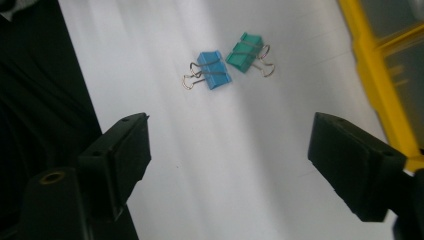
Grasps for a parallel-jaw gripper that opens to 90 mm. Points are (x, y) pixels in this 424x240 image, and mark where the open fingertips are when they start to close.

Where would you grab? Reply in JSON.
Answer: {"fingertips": [[201, 39], [224, 101]]}

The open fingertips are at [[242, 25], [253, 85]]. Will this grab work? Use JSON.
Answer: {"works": false, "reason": "slips"}

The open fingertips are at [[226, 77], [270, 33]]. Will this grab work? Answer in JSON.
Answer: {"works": true}

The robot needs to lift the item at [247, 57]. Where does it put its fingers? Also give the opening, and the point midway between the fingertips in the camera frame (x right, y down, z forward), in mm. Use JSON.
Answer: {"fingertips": [[226, 78], [263, 26]], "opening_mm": 77, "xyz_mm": [41, -82, 264]}

